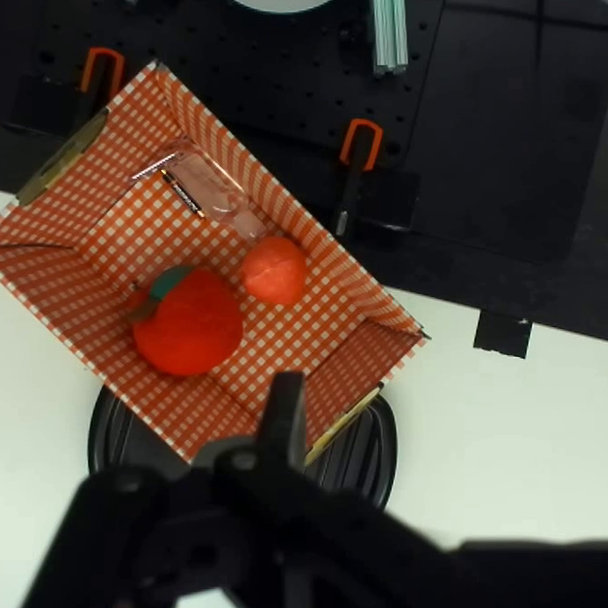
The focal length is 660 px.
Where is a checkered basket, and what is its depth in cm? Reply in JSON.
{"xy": [107, 230], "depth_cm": 53.0}
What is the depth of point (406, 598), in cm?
7.8
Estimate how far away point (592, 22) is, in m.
0.551
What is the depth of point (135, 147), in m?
0.488
